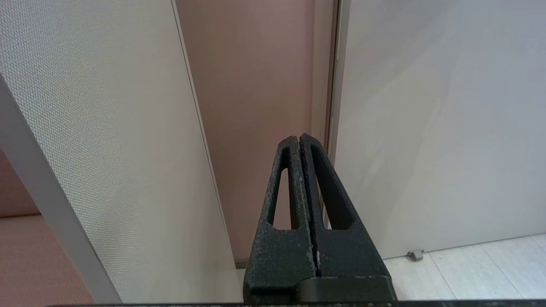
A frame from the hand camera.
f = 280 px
What's the camera depth reading for the small door stop at pixel (414, 255) (centimeters)? A rough figure will do.
94
Point (389, 156): less than 140 centimetres from camera? Return a boolean.
True
What's the distance to point (504, 111) from the camera position (centimeters)? A rough figure will do.
64
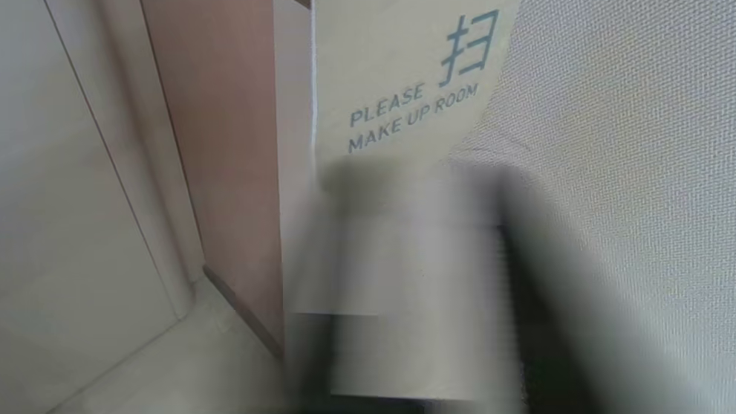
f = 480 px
What's the camera depth reading for point (65, 79) (centimeters)? A rough figure will do.
54
Point (18, 361): less than 170 centimetres from camera? Return a boolean.
True
What's the distance to point (153, 94) from the camera position (centimeters)? A rough figure will do.
69
